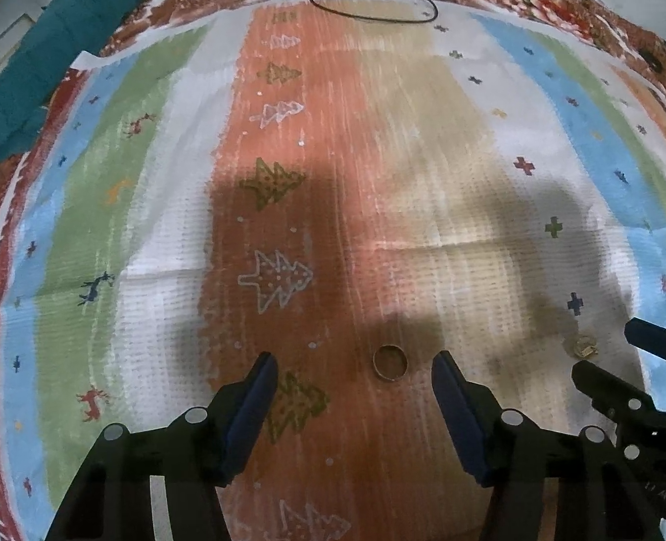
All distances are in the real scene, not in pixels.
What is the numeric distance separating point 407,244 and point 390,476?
0.422 ft

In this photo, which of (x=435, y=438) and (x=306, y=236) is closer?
(x=435, y=438)

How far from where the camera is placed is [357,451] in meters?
0.130

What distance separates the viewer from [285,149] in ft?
0.651

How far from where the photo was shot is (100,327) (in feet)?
0.511

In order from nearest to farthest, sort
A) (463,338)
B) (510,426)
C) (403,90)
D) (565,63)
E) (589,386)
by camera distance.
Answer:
(510,426) < (589,386) < (463,338) < (403,90) < (565,63)

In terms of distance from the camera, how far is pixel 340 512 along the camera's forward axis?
0.377ft

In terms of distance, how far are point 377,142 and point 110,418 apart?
25.8cm

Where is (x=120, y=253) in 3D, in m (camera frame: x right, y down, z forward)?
(-0.149, -0.013, 0.175)

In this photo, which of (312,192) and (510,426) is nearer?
(510,426)

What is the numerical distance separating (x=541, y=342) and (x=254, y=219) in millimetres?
190

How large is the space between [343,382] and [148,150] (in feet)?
0.771

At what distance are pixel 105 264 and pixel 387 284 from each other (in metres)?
0.193

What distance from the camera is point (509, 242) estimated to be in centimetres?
17.1

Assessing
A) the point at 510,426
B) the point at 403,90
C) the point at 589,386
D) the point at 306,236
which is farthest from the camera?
the point at 403,90

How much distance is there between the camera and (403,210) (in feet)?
0.595

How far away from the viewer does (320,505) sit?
0.116 m

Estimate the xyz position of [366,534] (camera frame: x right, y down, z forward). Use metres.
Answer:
(0.014, 0.133, 0.110)

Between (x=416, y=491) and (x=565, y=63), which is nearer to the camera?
(x=416, y=491)

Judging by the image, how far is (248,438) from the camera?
82mm

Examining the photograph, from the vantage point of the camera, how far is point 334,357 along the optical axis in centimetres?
15.0

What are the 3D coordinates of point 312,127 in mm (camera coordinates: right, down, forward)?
(-16, -105, 206)

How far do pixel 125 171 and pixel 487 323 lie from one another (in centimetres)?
29.1
